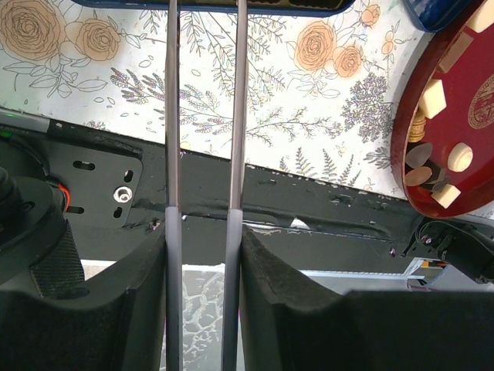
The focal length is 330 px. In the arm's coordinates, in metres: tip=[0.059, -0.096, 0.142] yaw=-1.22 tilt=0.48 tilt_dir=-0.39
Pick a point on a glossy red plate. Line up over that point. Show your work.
Glossy red plate: pixel (488, 81)
Spot straight below the gripper: (147, 129)
Offset right in the image ~ 0.380 m
Offset up in the image ~ 0.013 m
Image right, in the arm's axes = (cos(yaw), sin(yaw)) = (cos(-1.22), sin(-1.22)) = (0.344, -0.939)
Image up, in the arm's axes = (-sin(yaw), cos(yaw)) = (0.939, 0.344)
Move = offset right * image right + offset up * image up = 0.380 * (0.344, -0.939) + 0.013 * (0.939, 0.344) = (0.143, -0.352) m
Target = tip + move = (0.059, -0.096) + (0.143, -0.352) = (0.202, -0.448) m
Distance to move = sqrt(0.143**2 + (-0.352)**2) = 0.380 m
Already lined up (within 0.02 m)? 0.380 >= 0.02, so no
